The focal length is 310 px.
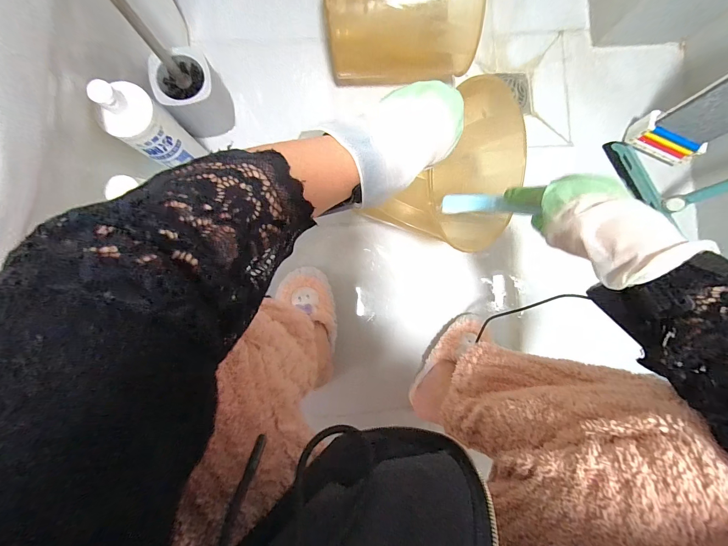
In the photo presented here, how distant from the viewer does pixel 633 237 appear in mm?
270

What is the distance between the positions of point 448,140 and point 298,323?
0.953ft

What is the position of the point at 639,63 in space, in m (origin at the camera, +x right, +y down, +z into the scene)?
(0.624, -0.473, 0.706)

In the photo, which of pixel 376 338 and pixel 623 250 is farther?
pixel 376 338

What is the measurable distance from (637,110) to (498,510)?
0.871m

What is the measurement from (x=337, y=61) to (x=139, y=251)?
55.0cm

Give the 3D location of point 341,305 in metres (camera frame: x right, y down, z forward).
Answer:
(-0.049, 0.069, 0.673)

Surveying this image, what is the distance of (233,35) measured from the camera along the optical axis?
0.626 metres

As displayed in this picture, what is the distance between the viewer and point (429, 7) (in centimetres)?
50.3

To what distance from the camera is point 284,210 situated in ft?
0.668

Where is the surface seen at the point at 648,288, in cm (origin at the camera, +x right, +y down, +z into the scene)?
(23.6, 1.3, 25.8)

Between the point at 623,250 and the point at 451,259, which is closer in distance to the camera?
the point at 623,250

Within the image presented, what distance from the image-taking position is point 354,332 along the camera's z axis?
2.187 ft

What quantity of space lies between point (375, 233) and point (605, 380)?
458mm

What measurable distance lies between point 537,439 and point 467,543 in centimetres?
19.1

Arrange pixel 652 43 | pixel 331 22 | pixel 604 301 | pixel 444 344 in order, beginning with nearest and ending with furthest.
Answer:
pixel 604 301 → pixel 331 22 → pixel 444 344 → pixel 652 43

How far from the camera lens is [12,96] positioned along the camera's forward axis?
27.1cm

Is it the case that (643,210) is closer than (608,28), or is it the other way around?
(643,210)

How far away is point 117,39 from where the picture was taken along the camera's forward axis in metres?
0.524

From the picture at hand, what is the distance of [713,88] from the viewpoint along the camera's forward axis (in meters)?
0.557

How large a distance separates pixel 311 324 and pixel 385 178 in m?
0.278

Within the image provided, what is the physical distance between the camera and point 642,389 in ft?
0.939

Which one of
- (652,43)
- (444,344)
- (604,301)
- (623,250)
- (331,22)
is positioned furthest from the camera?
(652,43)
